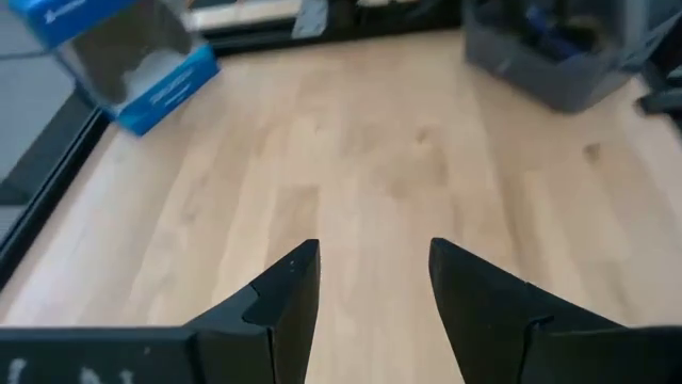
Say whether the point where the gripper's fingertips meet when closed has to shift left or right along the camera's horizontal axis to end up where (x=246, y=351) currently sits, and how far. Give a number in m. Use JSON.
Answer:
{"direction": "left", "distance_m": 0.023}

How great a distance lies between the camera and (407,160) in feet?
1.27

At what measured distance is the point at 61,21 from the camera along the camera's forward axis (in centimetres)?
37.0

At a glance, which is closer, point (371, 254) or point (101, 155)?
point (371, 254)

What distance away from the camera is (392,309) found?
0.29 m

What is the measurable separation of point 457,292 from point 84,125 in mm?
608

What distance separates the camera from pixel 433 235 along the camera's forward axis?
1.083ft

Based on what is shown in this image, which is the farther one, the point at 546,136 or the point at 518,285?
the point at 546,136

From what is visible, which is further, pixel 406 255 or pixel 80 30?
pixel 80 30

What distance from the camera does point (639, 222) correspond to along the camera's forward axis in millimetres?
303

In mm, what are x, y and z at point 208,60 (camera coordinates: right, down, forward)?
(-211, -211, 536)

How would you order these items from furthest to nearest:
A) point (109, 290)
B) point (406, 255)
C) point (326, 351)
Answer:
point (109, 290), point (406, 255), point (326, 351)

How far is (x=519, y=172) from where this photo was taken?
1.164 feet

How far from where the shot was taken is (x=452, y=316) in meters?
0.09

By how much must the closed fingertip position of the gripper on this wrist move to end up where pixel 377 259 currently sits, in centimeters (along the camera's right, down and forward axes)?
(2.2, 4.1, 21.5)

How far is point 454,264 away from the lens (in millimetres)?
86

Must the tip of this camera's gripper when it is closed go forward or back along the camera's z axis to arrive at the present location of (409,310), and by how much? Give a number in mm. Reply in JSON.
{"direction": "forward", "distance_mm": 182}

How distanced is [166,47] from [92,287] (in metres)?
0.34

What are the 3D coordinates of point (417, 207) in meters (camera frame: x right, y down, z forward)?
(0.075, 0.012, 0.350)

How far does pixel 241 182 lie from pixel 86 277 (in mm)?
191

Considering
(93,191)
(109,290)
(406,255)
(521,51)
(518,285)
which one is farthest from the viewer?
(93,191)

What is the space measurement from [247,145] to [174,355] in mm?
431

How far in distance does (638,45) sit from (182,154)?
52.4cm

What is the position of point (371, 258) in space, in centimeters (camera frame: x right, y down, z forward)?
(2.6, 5.9, 32.6)

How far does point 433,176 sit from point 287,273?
31.3cm

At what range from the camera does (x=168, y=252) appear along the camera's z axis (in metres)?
0.37

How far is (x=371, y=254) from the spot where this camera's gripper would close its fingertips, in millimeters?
223
